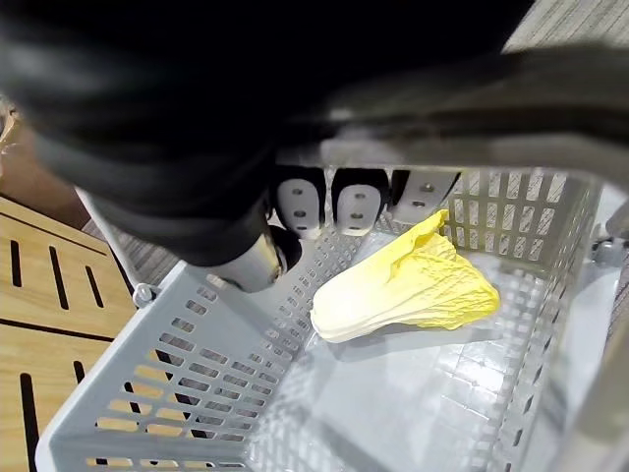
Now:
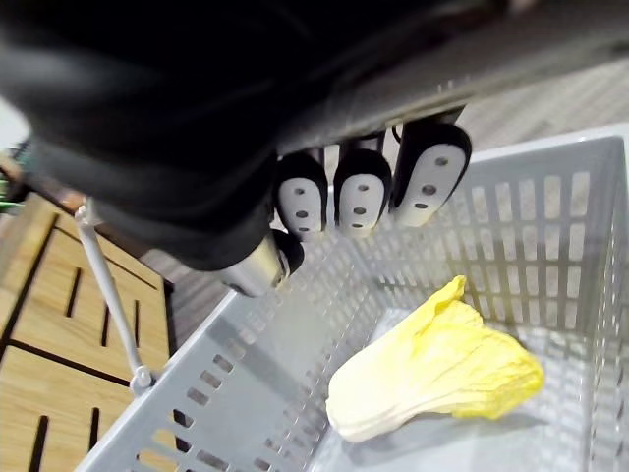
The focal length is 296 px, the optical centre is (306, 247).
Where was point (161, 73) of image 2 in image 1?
on the gripper
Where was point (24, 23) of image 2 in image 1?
on the gripper
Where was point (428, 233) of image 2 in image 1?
hidden
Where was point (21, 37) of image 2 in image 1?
on the gripper
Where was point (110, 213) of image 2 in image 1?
on the gripper
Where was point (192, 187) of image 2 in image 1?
on the gripper
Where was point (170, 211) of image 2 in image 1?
on the gripper
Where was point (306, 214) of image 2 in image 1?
on the gripper
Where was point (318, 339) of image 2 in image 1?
hidden
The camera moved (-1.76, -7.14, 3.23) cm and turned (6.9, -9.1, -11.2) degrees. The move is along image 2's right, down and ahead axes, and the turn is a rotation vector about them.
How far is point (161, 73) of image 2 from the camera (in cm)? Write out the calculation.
Match in image 1: it moves with the camera, so can't triangulate
Depth ≈ 4.3 cm
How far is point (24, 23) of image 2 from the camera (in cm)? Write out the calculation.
Match in image 1: it moves with the camera, so can't triangulate
Depth ≈ 3.6 cm
